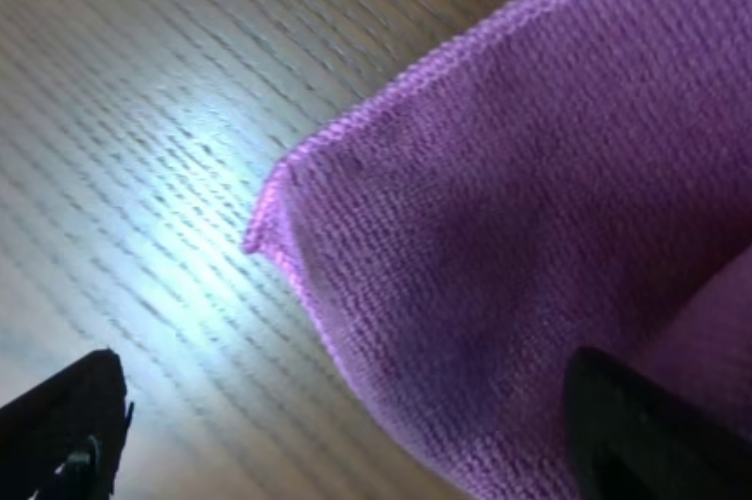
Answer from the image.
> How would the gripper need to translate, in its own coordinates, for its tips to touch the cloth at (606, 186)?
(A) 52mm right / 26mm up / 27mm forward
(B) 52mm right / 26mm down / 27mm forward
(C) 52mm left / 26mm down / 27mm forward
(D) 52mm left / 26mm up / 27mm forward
A
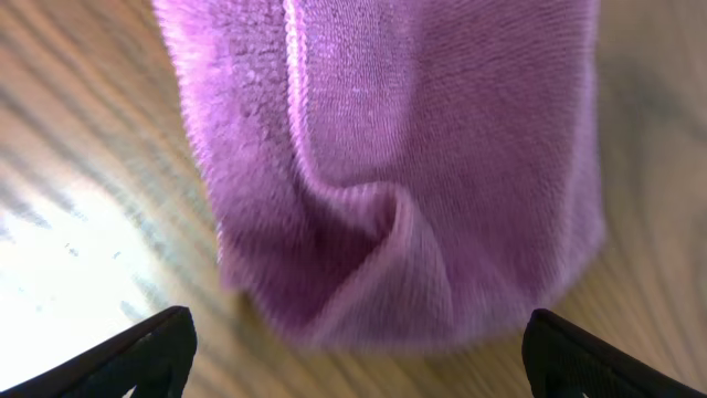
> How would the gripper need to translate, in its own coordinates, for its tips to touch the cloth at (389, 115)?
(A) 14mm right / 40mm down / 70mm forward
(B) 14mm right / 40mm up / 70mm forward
B
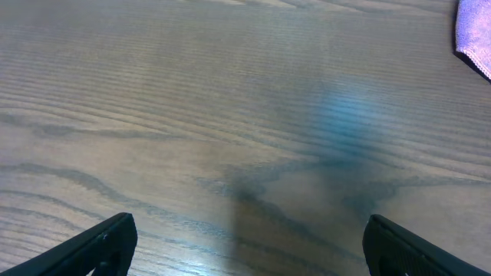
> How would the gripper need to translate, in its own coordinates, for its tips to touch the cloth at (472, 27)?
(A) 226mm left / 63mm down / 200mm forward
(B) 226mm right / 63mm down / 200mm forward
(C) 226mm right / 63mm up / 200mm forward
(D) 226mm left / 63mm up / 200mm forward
C
